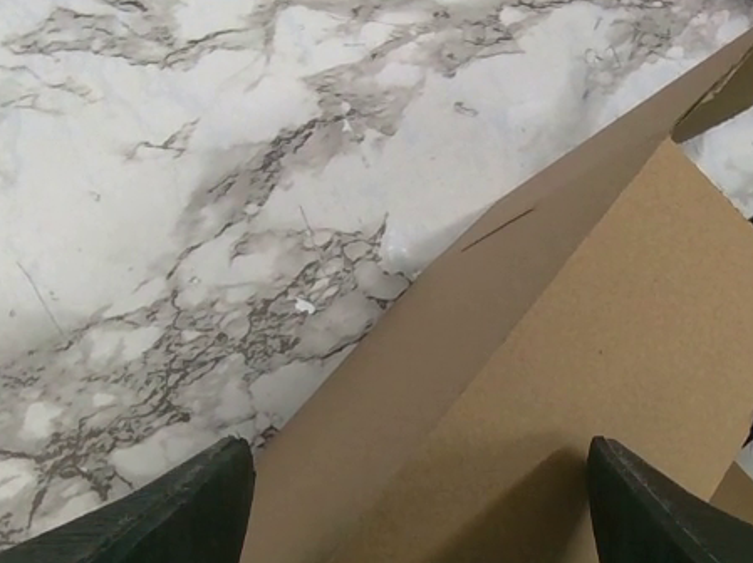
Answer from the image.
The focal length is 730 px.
Should the jaws be shifted right to match up with the cardboard seen at [611, 315]? (yes/no)
=> yes
What's the forward offset of the cardboard seen at [611, 315] from the fingertips along the tool axis in meters?
=> Close to 0.027 m.
